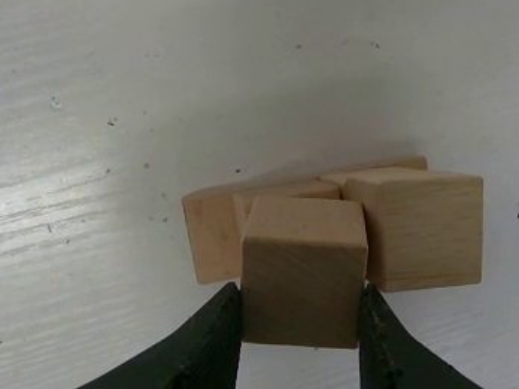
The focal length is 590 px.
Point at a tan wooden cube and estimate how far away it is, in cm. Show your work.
Position in the image: (304, 270)
Edges: (298, 344), (307, 198)
Span in the image = √((307 - 298)² + (344 - 198)²) = 146 px
Real span ≈ 3.8 cm
Depth = focal length × real span / span in the image = 590 × 3.8 / 146 = 15.4 cm
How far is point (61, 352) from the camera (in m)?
0.206
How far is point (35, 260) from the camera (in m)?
0.199
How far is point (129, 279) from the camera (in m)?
0.208
